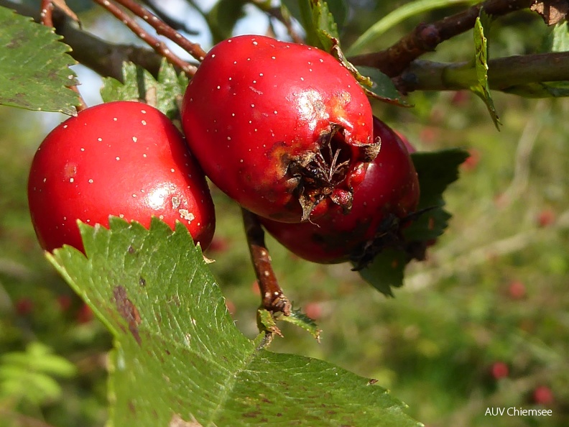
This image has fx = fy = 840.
### Compute the real length of the berry cluster.
1.0 inches

### Planning a pinch grasp: is the ripe red fruit at 278,127 narrower than the 1 inch finger gap? Answer yes or no.
yes

### Determine the distance from the leaf with brown spot at 200,343 to the ripe red fruit at 278,127.
0.6 inches

